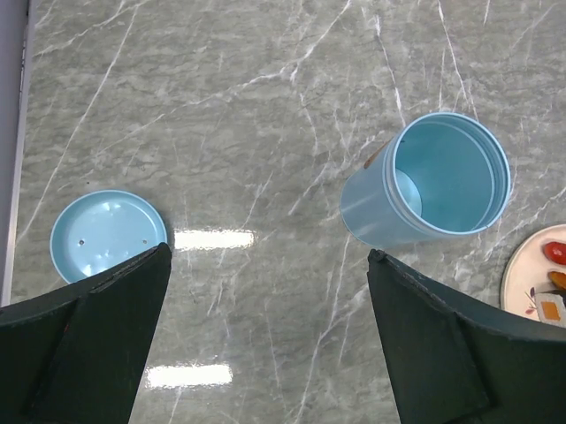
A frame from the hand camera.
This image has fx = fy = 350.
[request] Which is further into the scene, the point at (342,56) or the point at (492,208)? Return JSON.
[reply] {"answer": "point at (342,56)"}
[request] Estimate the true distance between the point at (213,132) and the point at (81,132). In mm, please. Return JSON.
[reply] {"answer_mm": 156}
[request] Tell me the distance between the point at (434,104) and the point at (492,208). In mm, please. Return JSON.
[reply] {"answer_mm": 229}
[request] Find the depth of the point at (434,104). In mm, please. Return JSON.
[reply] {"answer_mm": 468}
